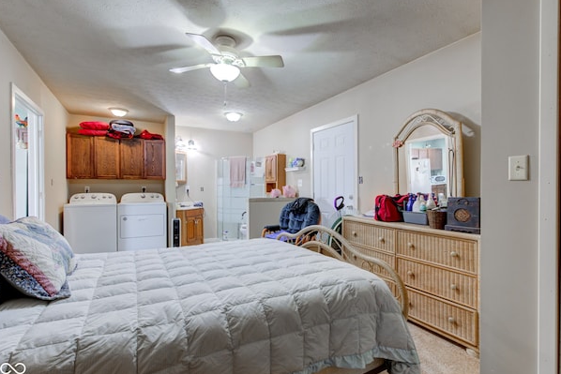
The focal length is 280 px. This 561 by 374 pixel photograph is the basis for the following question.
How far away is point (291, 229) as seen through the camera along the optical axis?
3.72 meters

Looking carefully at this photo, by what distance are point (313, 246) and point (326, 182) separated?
1465 millimetres

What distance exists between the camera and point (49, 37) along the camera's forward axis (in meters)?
2.39

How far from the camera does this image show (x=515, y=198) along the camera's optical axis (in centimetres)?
125

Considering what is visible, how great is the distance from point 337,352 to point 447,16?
2449 millimetres

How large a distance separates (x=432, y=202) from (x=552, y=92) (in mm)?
1375

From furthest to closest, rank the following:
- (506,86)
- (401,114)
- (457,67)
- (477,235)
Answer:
(401,114) > (457,67) > (477,235) > (506,86)

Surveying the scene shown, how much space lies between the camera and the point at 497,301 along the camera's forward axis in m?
1.31

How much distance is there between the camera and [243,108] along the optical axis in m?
4.55

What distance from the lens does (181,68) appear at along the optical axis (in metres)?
2.44

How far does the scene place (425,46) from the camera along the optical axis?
8.32 ft

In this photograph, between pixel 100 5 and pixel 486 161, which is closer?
pixel 486 161

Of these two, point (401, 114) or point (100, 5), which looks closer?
point (100, 5)

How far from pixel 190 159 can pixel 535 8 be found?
5788mm

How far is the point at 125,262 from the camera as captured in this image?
5.98ft

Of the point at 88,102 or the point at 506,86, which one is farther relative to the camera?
the point at 88,102

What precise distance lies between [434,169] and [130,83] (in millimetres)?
3587

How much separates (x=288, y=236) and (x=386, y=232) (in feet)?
3.16

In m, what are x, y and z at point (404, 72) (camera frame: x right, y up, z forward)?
(1.34, 1.23, 2.94)

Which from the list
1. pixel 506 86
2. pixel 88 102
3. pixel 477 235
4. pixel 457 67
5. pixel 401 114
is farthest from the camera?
pixel 88 102

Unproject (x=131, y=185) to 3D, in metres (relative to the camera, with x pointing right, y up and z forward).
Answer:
(-2.83, 0.03, 5.31)

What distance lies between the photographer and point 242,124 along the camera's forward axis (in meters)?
5.78

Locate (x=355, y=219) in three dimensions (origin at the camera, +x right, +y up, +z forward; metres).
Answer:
(0.81, -0.35, 2.94)
